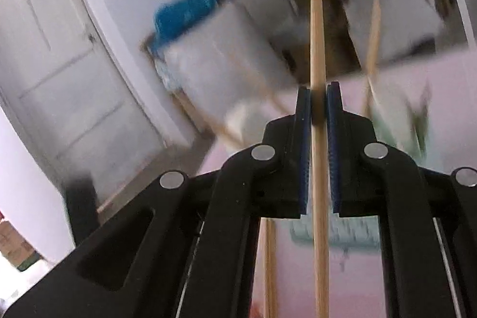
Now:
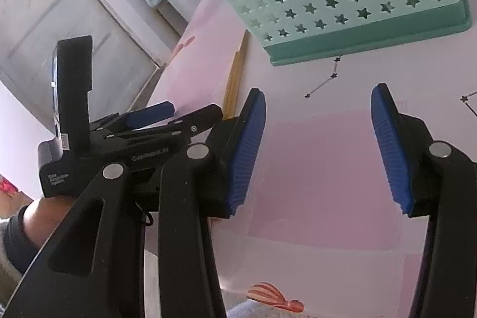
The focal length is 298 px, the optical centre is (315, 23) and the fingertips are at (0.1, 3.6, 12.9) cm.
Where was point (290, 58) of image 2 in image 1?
[306, 240]
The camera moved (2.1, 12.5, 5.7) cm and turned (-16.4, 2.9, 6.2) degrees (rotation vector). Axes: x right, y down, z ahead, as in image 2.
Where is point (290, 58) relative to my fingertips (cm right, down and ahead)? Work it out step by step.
In image 1: (306, 240)
Lens distortion: too large to triangulate
Depth by eye ≈ 26.4 cm
Right of the camera = (x − centre x) × depth / focal length = (290 − 315) × 26.4 / 298 = -2.2 cm
Down from the camera = (y − centre y) × depth / focal length = (58 − 23) × 26.4 / 298 = 3.1 cm
From the fingertips = (right, down, depth) − fingertips = (-2.2, 3.1, 26.4) − (0.1, 3.6, 12.9) = (-2.3, -0.5, 13.5) cm
Is that point where the fingertips would close? no
